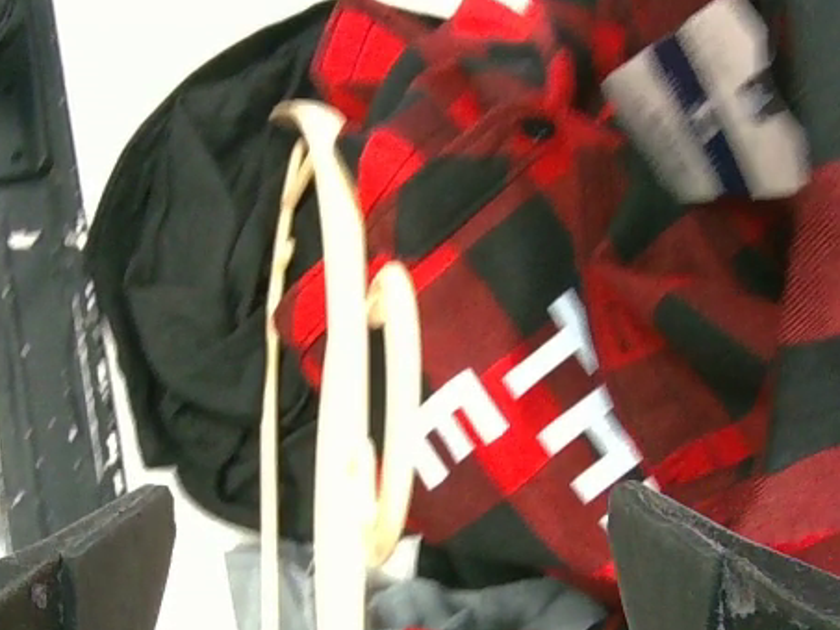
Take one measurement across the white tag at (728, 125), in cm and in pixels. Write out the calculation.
Real size ≈ 5.3 cm
Endpoints: (667, 37), (779, 197)
Size in the image = sqrt((779 - 667)^2 + (197 - 37)^2) = 195 px
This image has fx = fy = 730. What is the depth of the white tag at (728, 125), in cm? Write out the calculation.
Depth = focal length * real size / size in the image = 730 * 5.3 / 195 = 19.8 cm
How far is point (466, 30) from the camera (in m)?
0.34
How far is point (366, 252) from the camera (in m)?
0.25
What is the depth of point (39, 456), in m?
0.36
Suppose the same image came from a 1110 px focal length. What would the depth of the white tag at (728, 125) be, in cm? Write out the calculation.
Depth = focal length * real size / size in the image = 1110 * 5.3 / 195 = 30.2 cm
